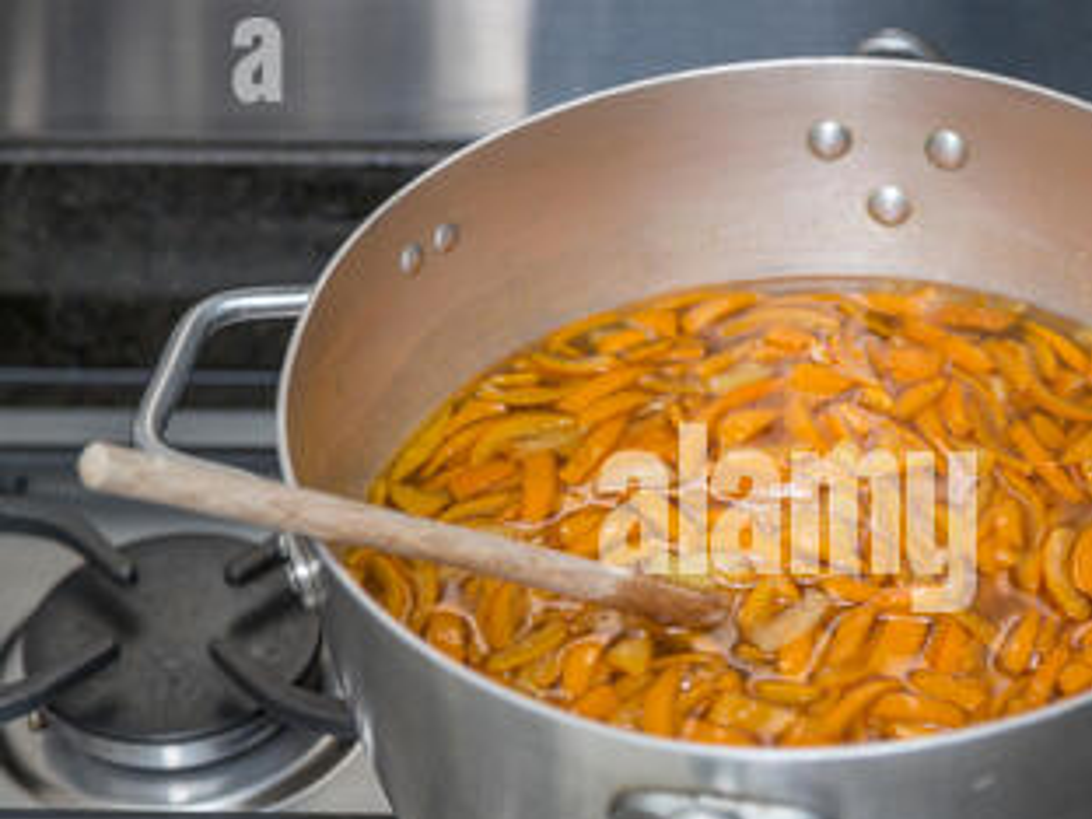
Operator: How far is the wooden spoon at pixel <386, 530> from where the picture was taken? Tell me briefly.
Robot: Somewhere near 847 millimetres.
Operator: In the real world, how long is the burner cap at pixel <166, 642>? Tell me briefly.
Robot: 98 millimetres.
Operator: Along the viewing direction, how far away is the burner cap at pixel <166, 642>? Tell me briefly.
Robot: Maybe 1045 millimetres.
